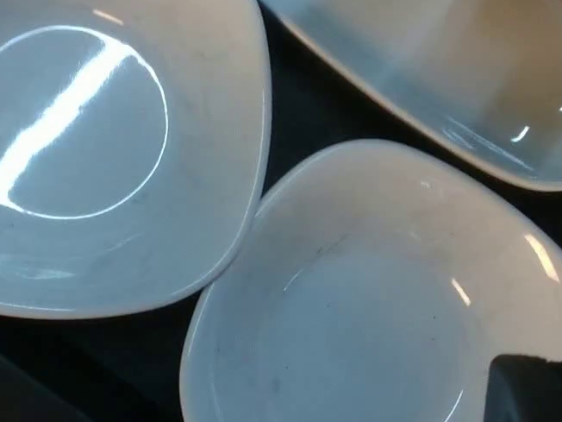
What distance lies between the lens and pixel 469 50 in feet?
0.94

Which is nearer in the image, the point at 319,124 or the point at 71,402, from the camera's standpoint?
the point at 71,402

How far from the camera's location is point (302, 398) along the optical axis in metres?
0.26

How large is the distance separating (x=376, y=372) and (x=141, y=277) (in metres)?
0.09

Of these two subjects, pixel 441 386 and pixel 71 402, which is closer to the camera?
pixel 71 402

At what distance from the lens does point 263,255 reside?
0.827ft

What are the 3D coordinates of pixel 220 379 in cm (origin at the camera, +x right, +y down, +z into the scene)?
(-1.9, 5.3, 24.3)

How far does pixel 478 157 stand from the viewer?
0.27m

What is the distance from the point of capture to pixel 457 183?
0.26 meters

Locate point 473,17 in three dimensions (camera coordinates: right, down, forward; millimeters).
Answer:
(71, -71, 288)

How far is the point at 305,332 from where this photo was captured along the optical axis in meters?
0.26

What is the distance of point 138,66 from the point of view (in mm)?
258

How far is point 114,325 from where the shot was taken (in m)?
0.25

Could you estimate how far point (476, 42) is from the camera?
0.29 m

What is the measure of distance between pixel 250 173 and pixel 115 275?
0.05m

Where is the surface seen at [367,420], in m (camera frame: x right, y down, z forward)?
(0.029, 0.071, 0.265)

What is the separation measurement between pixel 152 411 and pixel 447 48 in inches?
6.44

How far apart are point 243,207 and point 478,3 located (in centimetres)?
12.4

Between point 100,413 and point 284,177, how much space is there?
0.299 feet

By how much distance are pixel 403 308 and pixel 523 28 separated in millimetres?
114
